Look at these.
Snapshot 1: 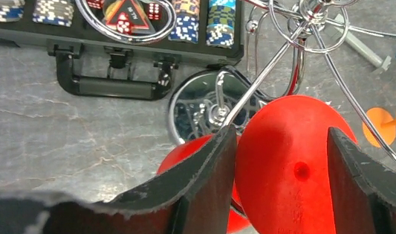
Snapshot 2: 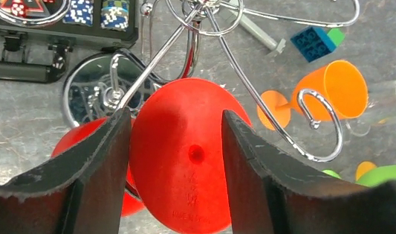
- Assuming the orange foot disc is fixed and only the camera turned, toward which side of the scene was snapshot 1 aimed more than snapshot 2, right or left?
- Left.
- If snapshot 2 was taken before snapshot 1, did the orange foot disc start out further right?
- No.
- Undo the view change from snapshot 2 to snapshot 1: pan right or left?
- Right.
